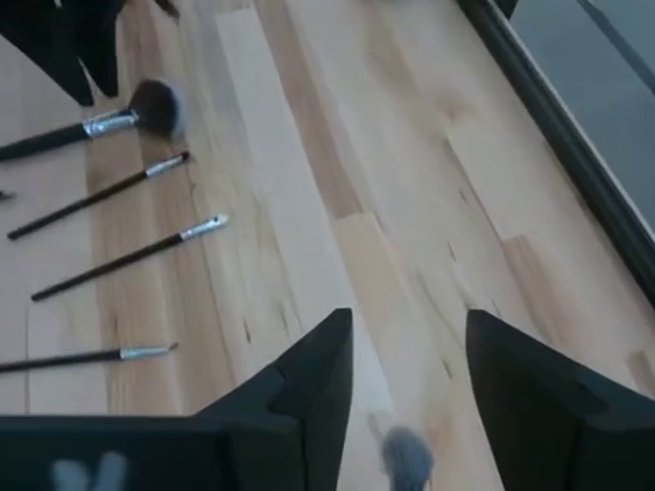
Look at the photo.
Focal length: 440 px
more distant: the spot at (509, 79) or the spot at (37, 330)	the spot at (509, 79)
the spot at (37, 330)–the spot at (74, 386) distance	4.8 cm
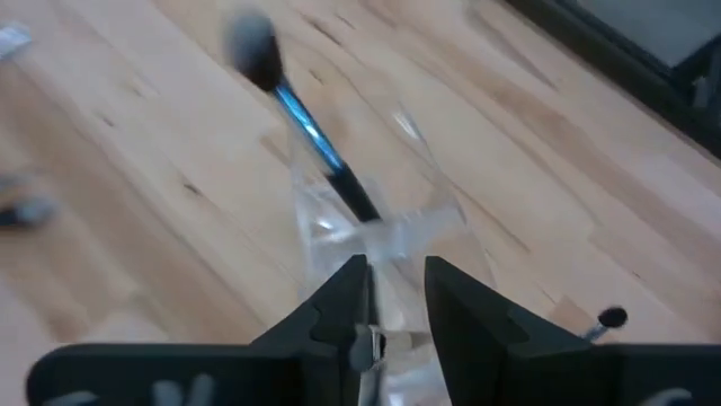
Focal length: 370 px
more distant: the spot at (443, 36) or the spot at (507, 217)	the spot at (443, 36)
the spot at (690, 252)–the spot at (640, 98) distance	12.6 cm
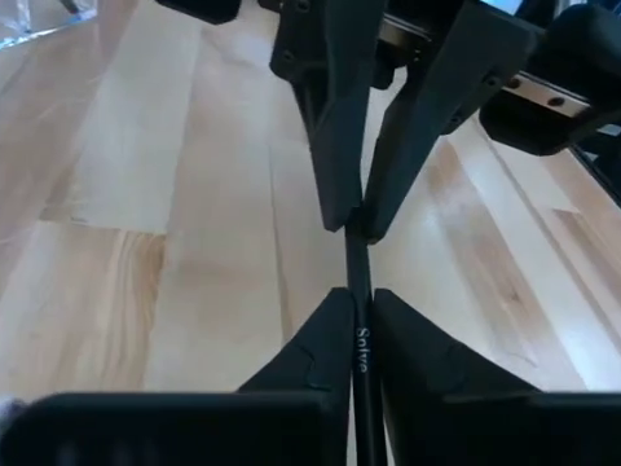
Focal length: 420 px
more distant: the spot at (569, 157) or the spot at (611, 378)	the spot at (569, 157)
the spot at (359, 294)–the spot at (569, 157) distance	33.3 cm
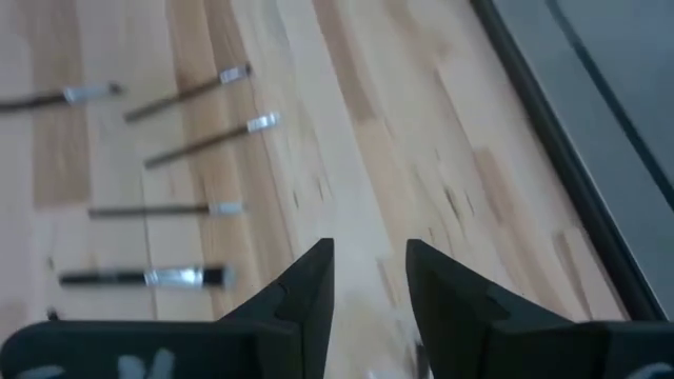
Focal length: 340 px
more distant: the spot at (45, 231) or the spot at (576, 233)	the spot at (576, 233)
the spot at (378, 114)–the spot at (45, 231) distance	33.4 cm
